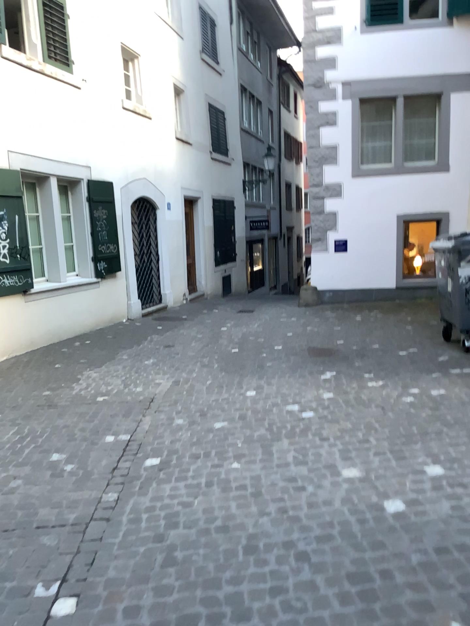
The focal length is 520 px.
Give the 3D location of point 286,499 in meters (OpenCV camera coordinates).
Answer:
(0.28, 1.04, 2.80)

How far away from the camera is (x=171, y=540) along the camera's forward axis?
8.30 ft

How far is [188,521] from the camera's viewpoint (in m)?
2.70

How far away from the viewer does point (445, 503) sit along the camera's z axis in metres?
2.56

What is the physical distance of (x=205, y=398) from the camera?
482cm

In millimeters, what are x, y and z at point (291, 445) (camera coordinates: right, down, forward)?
(389, 943, 3521)

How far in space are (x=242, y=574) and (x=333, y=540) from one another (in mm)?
455

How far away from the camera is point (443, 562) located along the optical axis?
2.13 metres

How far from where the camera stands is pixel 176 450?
368cm

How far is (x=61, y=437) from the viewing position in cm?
407

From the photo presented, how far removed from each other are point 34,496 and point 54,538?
56cm

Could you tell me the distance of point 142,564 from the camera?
2.35 meters

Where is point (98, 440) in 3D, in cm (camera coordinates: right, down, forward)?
(-104, 103, 399)

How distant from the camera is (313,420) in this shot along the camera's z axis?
12.9ft

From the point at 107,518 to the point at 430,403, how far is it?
8.28 ft

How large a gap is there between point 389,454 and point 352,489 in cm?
49
